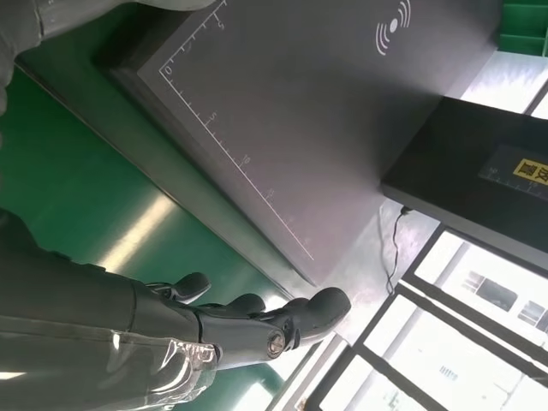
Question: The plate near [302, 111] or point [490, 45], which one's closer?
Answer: the plate near [302, 111]

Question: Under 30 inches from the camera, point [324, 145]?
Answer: yep

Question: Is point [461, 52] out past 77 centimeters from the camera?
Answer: nope

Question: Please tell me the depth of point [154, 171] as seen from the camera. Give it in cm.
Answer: roughly 27.4 centimeters

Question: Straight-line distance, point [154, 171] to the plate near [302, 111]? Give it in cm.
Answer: roughly 13.1 centimeters

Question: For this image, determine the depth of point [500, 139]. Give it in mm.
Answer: roughly 428 millimeters

